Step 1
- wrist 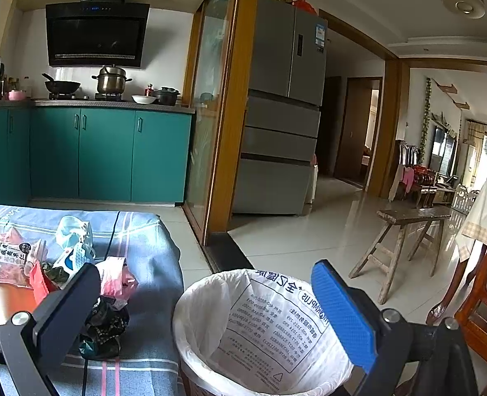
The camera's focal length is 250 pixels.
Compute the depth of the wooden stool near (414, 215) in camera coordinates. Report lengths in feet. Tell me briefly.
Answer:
Maybe 3.8 ft.
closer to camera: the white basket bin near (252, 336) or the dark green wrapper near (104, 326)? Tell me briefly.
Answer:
That's the dark green wrapper.
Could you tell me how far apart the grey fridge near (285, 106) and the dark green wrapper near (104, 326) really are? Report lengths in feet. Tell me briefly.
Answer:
6.3 ft
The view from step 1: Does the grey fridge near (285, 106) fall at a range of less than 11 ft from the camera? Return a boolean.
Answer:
True
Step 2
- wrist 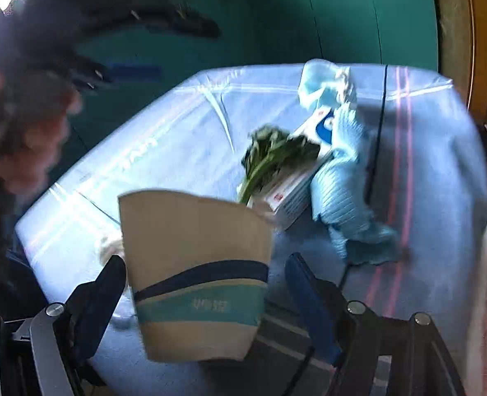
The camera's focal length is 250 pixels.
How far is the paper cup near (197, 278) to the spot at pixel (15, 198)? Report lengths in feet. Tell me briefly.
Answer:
approx 0.4 ft
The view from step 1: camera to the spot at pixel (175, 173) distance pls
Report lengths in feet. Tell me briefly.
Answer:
Estimated at 6.2 ft.
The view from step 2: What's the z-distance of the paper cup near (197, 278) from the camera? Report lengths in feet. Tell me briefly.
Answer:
The camera is 0.3 ft from the paper cup near (197, 278).
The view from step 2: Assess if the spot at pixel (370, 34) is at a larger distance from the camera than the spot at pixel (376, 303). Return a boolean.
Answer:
True
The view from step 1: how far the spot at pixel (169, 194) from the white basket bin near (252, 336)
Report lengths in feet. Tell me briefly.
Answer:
That's roughly 5.3 ft.
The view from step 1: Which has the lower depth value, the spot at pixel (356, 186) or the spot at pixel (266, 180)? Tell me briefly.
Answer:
The spot at pixel (266, 180) is closest.
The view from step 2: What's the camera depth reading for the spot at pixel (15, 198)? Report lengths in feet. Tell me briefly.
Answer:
The spot at pixel (15, 198) sits about 0.3 ft away.
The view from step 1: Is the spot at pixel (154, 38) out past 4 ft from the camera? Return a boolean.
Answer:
True
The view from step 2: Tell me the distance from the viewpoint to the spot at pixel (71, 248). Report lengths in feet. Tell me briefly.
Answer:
Its depth is about 0.7 ft.
